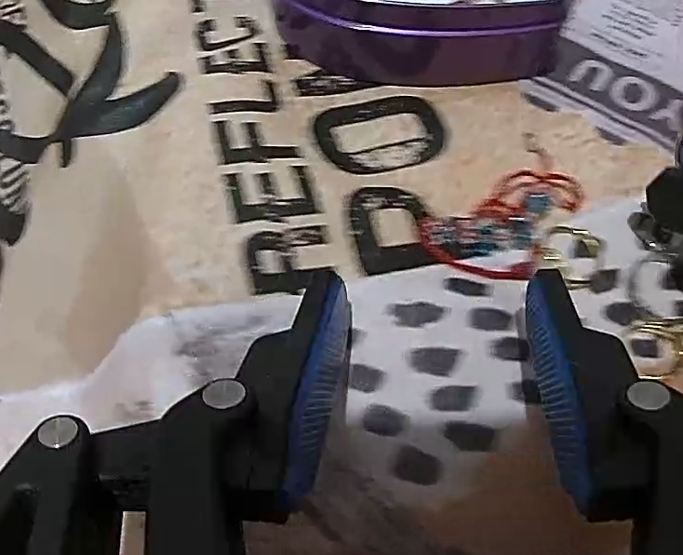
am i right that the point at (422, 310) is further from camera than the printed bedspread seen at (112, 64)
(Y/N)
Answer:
N
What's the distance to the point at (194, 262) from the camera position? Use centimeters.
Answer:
The camera is 14 centimeters from the point at (194, 262).
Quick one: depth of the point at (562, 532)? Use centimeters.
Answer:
The camera is 11 centimeters from the point at (562, 532).
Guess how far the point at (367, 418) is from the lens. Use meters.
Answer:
Maybe 0.13 meters.
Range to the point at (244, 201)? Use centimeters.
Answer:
15 centimeters or so.
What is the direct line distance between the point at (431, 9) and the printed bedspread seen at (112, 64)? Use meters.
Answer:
Around 0.11 meters.
